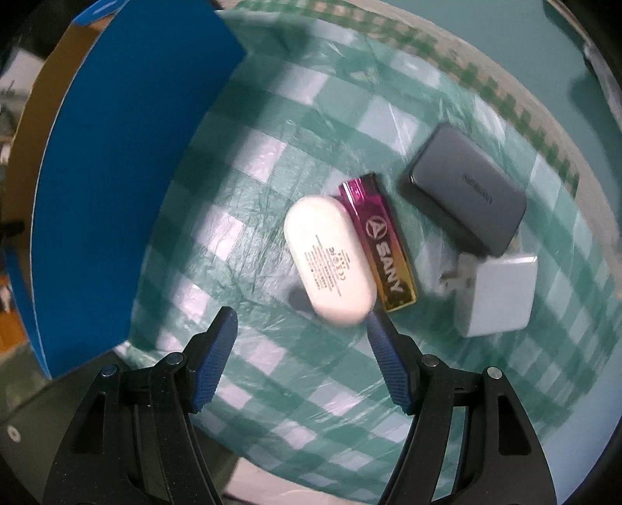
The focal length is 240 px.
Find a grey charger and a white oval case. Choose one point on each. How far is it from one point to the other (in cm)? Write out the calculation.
Grey charger: at (466, 190), depth ≈ 9.0 cm
White oval case: at (330, 263), depth ≈ 12.1 cm
Difference across the image ≈ 7.2 cm
Depth difference = 12.1 − 9.0 = 3.1 cm
Straight-line distance = √(difference across the image² + depth difference²) = √(7.2² + 3.1²) = 7.8 cm
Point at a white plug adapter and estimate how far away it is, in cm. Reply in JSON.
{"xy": [499, 295], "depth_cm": 10.0}
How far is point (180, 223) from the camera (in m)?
0.17
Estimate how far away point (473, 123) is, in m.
0.11
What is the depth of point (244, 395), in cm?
17.4
